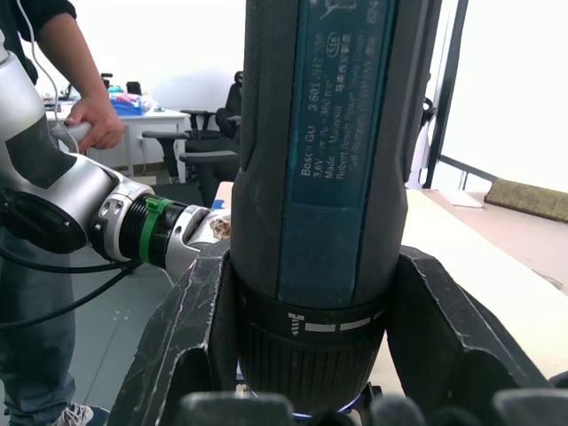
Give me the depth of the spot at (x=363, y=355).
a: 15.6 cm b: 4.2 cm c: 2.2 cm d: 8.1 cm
d: 8.1 cm
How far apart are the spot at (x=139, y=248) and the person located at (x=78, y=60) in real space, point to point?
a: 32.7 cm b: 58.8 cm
b: 58.8 cm
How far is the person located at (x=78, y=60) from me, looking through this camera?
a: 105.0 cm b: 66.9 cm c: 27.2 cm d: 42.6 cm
b: 66.9 cm
